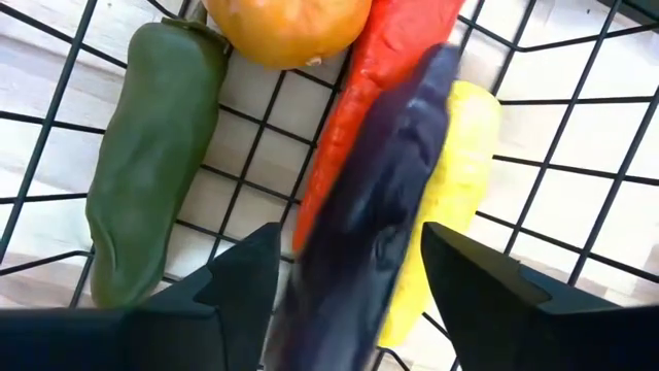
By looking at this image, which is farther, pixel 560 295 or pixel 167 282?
pixel 167 282

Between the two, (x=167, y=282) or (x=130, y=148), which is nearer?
(x=130, y=148)

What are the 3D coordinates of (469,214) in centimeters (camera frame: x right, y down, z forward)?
(6.0, 1.3, 14.2)

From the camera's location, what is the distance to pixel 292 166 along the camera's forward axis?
16.3cm

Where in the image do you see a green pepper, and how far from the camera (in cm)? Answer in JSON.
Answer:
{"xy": [154, 155], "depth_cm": 12.2}

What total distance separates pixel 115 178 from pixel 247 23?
0.075m

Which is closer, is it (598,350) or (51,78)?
(598,350)

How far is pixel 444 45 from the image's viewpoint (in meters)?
0.128

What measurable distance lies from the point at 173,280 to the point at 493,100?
0.548 feet

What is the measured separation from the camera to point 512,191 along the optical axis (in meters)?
0.181

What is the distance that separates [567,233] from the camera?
0.188 metres

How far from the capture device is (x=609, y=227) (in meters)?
0.191

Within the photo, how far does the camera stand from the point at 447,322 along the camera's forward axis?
0.316 feet

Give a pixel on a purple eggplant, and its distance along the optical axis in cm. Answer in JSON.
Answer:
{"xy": [381, 206], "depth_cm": 11.4}

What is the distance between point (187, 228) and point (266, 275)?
0.094 meters

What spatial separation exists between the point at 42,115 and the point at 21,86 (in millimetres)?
15

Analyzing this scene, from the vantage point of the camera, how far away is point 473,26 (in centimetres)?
16.7

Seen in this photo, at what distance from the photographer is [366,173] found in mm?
117

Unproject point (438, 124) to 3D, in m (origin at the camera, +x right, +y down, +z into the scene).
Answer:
(0.041, -0.022, 0.122)
